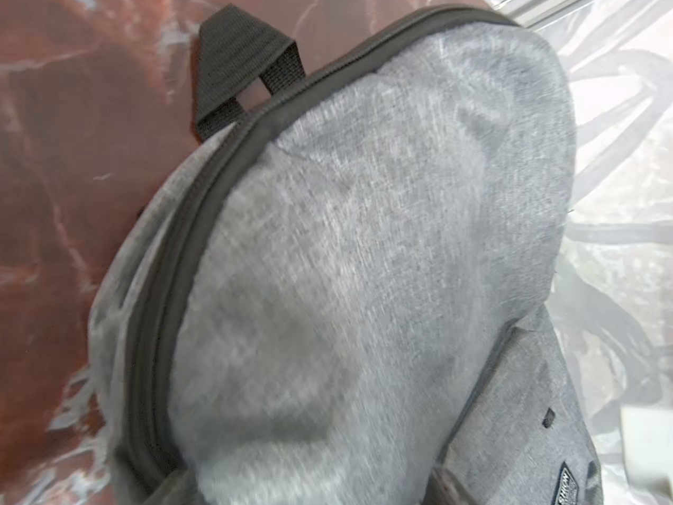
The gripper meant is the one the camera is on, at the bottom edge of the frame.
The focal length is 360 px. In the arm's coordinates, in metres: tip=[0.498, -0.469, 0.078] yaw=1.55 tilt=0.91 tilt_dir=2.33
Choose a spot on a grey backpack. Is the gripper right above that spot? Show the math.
Grey backpack: pixel (403, 161)
Spot straight below the gripper: (210, 439)
Error right in the picture: about 0.041 m
Error up in the picture: about 0.096 m
Picture right, in the arm's axes = (cos(yaw), sin(yaw)) = (cos(1.55), sin(1.55)) = (0.021, 1.000)
Picture up, in the arm's axes = (-sin(yaw), cos(yaw)) = (-1.000, 0.021)
Move = error right * picture right + error up * picture up = 0.041 * (0.021, 1.000) + 0.096 * (-1.000, 0.021) = (-0.095, 0.043) m
Target = tip + move = (0.498, -0.469) + (-0.095, 0.043) = (0.403, -0.426) m
Length of the move = sqrt((-0.095)^2 + 0.043^2) = 0.104 m
Lined up (within 0.02 m)? 0.104 >= 0.02, so no
